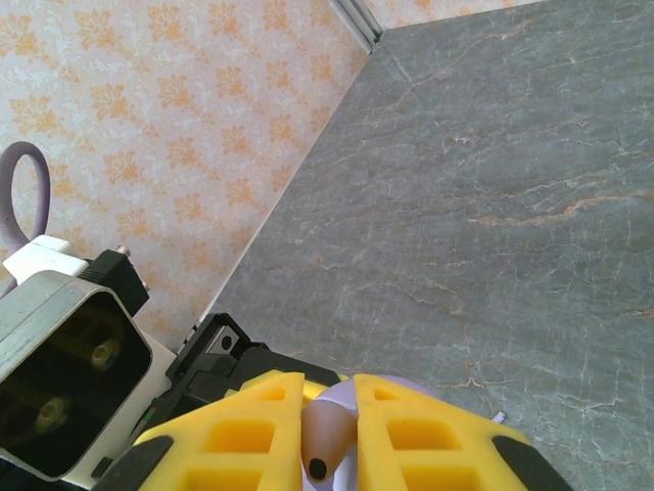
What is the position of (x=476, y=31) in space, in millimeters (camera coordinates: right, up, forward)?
(209, 302, 567)

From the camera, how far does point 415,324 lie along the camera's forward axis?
16.30 inches

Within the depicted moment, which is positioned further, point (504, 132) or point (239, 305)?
point (239, 305)

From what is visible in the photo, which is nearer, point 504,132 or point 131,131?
point 504,132

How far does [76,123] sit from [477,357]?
0.604 metres

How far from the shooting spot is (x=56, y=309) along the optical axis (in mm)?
101

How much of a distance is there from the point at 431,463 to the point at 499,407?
316 mm

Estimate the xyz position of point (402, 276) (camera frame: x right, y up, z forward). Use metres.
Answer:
(0.080, -0.039, 0.453)

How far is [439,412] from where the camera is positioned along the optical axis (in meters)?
0.071

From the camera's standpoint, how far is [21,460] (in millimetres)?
97

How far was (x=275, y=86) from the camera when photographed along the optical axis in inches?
28.41

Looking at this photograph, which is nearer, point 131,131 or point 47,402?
point 47,402

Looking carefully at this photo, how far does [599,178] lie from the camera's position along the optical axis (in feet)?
1.182

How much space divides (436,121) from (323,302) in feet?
0.932

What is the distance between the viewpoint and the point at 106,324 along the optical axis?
4.39 inches

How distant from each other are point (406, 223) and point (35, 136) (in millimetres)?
516

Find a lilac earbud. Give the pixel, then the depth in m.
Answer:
(329, 442), 0.071 m

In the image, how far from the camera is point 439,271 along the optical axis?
1.392 ft
